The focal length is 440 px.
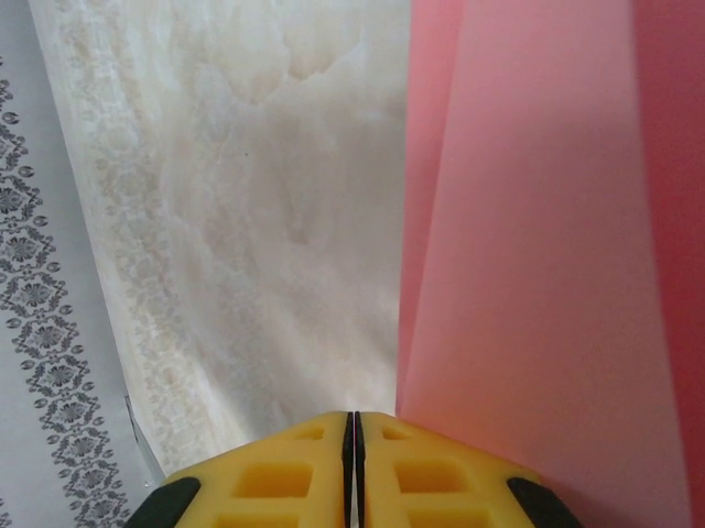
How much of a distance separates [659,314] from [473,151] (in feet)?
0.111

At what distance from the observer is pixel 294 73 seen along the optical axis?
0.109 meters

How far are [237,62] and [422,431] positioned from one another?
116mm

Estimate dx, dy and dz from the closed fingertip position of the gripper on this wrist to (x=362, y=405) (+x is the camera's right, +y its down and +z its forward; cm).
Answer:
(0.2, 0.3, 2.8)

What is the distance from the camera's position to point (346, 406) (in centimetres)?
12.9

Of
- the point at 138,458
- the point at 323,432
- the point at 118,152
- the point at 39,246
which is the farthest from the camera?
the point at 138,458

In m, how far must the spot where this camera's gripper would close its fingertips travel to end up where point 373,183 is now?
0.054

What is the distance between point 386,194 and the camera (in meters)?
0.093

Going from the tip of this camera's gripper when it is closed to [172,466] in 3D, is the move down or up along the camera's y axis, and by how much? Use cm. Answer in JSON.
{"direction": "down", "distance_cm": 16.8}

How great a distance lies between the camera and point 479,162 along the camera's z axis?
66 millimetres

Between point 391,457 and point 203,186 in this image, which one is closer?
point 391,457

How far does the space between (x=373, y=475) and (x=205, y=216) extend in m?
0.146

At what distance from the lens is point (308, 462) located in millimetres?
68

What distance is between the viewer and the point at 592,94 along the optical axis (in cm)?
5.4

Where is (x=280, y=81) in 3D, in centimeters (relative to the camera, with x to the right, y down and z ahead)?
(-1.9, -5.0, 11.5)

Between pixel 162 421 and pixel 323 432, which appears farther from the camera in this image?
pixel 162 421

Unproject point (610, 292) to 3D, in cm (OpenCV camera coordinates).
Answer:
(3.5, 0.3, 5.8)

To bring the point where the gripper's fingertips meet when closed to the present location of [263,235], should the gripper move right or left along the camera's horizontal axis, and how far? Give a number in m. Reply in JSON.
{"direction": "left", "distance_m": 0.030}

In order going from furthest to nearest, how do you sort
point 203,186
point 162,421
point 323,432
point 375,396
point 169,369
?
point 162,421
point 169,369
point 203,186
point 375,396
point 323,432

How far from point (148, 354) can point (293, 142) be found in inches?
13.11

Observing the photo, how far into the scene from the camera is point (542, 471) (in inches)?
2.71

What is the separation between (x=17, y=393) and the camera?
0.548 metres

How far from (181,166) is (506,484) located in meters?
0.182

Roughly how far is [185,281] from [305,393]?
0.116 m

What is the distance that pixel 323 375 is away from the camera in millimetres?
136

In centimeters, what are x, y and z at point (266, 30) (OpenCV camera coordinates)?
(-2.3, -6.3, 11.4)

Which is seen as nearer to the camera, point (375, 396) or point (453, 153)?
point (453, 153)
